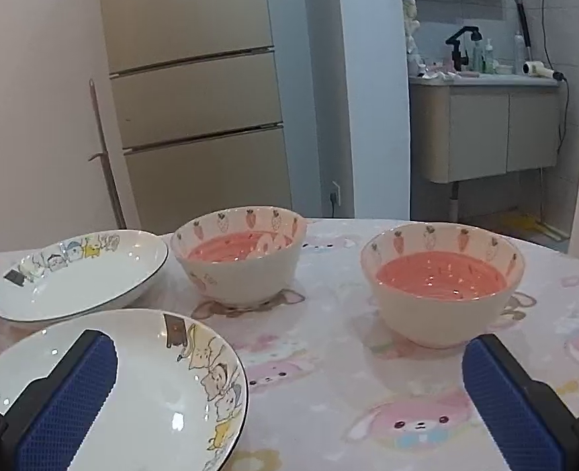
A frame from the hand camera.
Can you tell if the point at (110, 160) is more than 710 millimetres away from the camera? yes
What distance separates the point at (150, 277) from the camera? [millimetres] 350 millimetres
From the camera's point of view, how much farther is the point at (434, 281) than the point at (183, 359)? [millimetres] 54 millimetres
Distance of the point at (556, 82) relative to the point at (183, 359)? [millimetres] 1897 millimetres
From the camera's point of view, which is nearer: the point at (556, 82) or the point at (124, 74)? the point at (124, 74)
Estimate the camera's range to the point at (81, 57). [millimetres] 1448 millimetres
